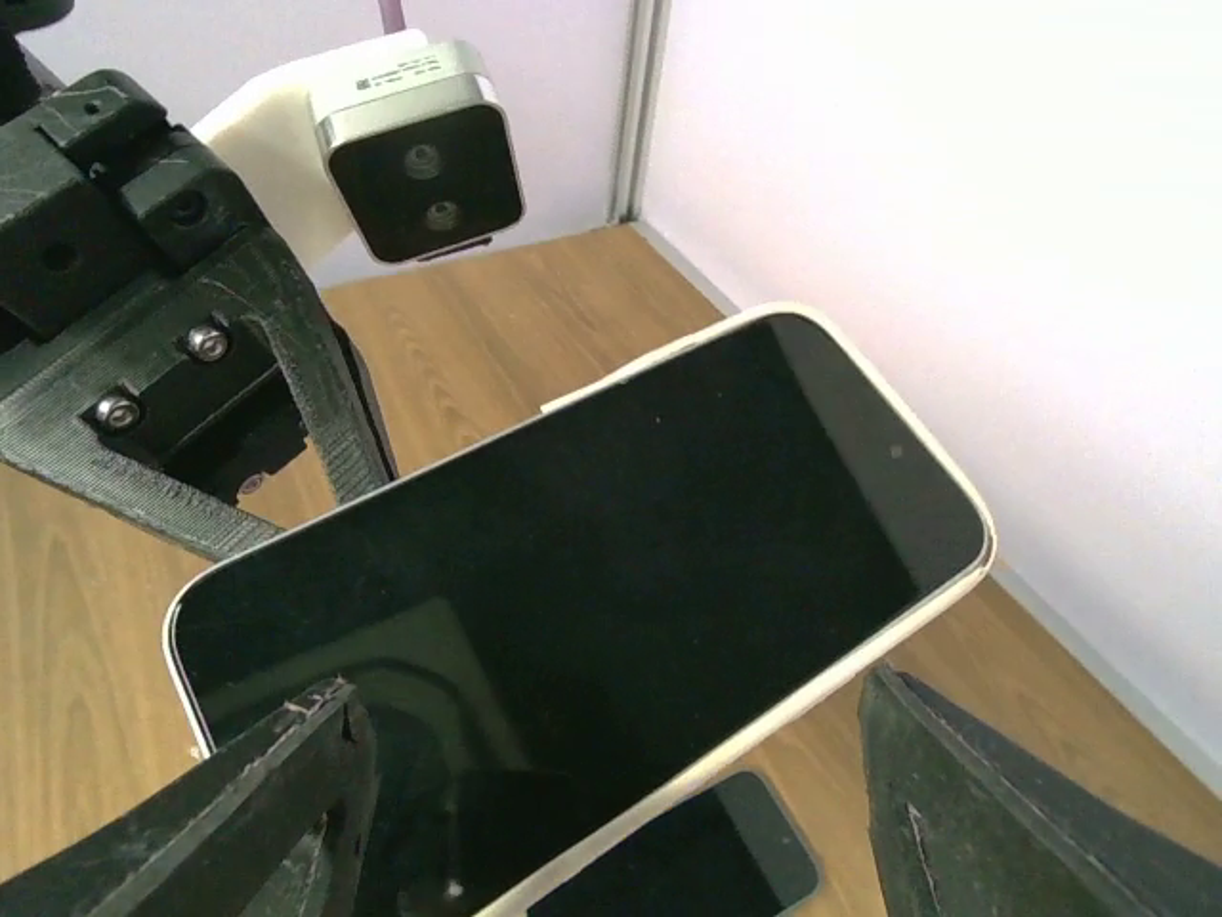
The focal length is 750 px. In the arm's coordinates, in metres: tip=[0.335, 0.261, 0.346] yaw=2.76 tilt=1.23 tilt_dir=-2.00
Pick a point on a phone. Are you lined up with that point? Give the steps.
Phone: pixel (569, 616)
Going straight down, the gripper lands at: (591, 804)
Offset right in the image ≈ -0.005 m
Offset up in the image ≈ 0.029 m
Image right, in the arm's axes = (cos(yaw), sin(yaw)) = (cos(2.76), sin(2.76)) = (-0.928, 0.372)
Image up, in the arm's axes = (-sin(yaw), cos(yaw)) = (-0.372, -0.928)
Move = offset right × image right + offset up × image up = -0.005 × (-0.928, 0.372) + 0.029 × (-0.372, -0.928) = (-0.006, -0.029) m
Target = tip + move = (0.335, 0.261) + (-0.006, -0.029) = (0.329, 0.232) m
Length of the move = √((-0.006)² + (-0.029)²) = 0.030 m
Lined up (within 0.02 m)? 0.030 ≥ 0.02, so no
